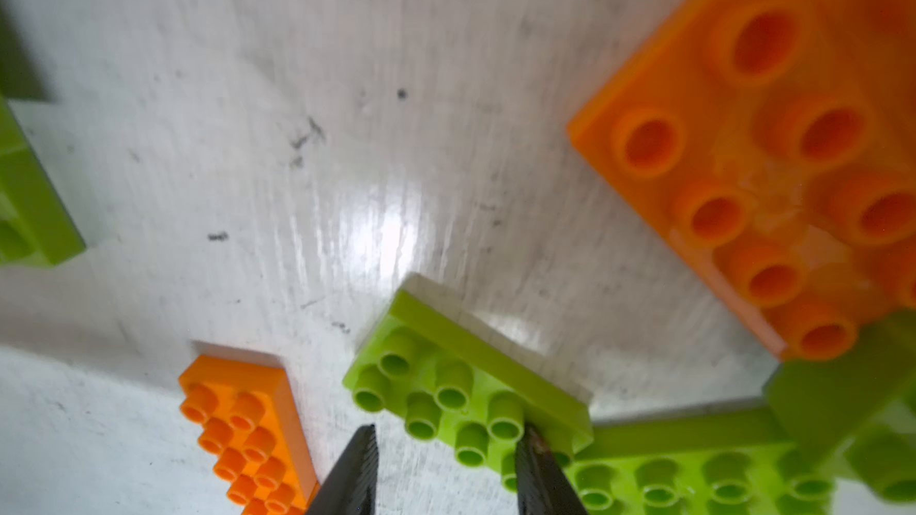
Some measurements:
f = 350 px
Tapping the green brick at (457, 404) on its left side as the camera sees it: will that move the green brick at (457, 404) away from the stacked orange block at (780, 164)?
no
Shifting the green brick at (457, 404) which way, left or right in the camera view, would widen the horizontal gap between it and the stacked orange block at (780, 164)?
left
If the green brick at (457, 404) were perfectly sharp in this shot, would any blur on the stacked orange block at (780, 164) come from it being behind the focus or in front of the focus?
in front of the focus
If a function returns true when its first argument is farther from the camera, does `check(the stacked orange block at (780, 164), the green brick at (457, 404))` return true?
no
